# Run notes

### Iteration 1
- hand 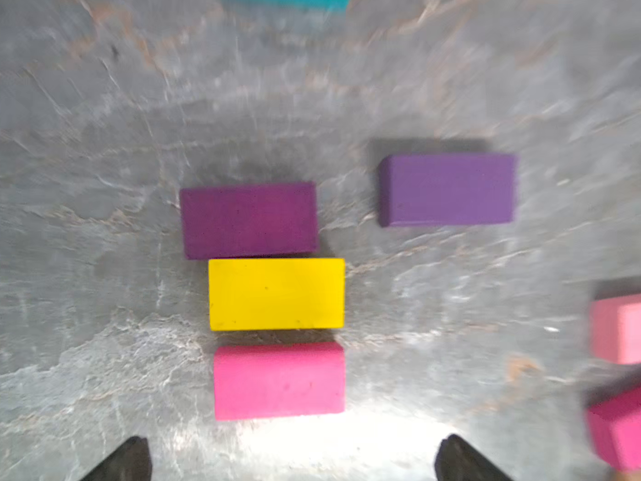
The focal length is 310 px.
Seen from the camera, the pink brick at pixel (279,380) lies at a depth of 0.139 m.

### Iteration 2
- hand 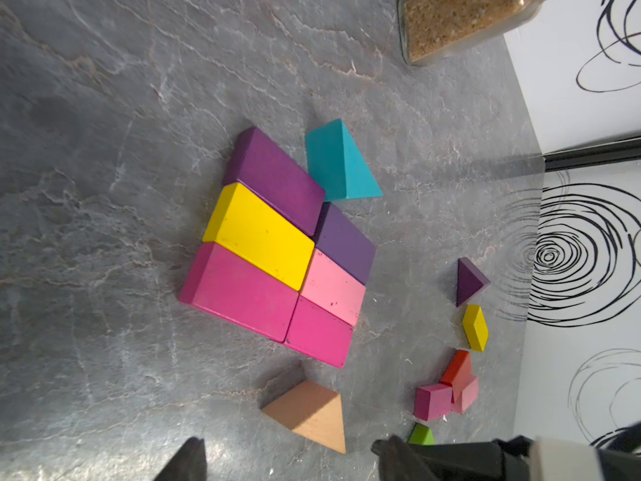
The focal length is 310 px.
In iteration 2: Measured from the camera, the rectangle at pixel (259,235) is 0.157 m away.
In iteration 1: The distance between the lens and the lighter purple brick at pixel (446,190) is 0.136 m.
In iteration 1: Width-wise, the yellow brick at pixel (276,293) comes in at 0.029 m.
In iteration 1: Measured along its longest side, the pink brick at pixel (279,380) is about 0.059 m.
